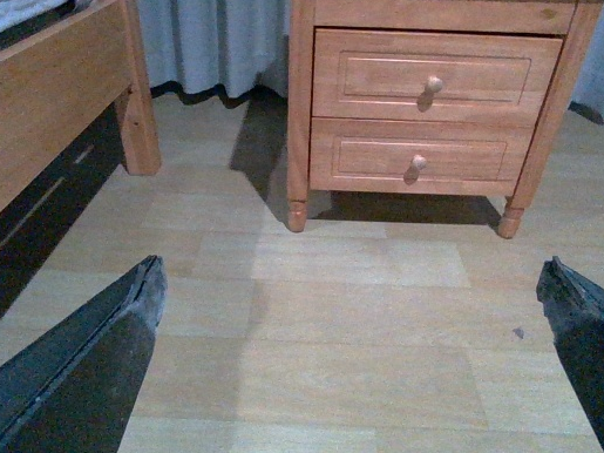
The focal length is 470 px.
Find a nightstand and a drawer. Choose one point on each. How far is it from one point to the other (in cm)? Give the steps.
Nightstand: at (438, 51), depth ≈ 69.2 cm
Drawer: at (372, 74), depth ≈ 71.1 cm
Offset in the image plane ≈ 10.0 cm
Depth offset = 71.1 - 69.2 = 1.9 cm
Total distance = √(offset in the image plane² + depth offset²) = √(10.0² + 1.9²) = 10.2 cm
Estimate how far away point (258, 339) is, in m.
0.682
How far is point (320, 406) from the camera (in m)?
0.597
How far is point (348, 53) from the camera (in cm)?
69.4
